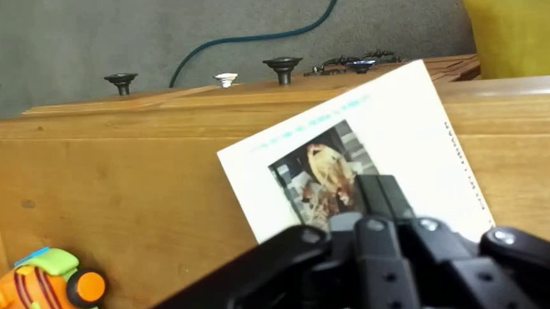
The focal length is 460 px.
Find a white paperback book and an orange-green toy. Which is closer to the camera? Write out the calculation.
White paperback book: at (376, 132), depth ≈ 19.3 cm
Orange-green toy: at (44, 298), depth ≈ 32.8 cm
Comparison: 19.3 < 32.8
Closer to the camera: white paperback book
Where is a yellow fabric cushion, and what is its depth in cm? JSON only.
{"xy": [542, 18], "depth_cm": 38.7}
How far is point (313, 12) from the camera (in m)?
1.018
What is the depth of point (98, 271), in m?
0.355
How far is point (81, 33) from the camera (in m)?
1.463
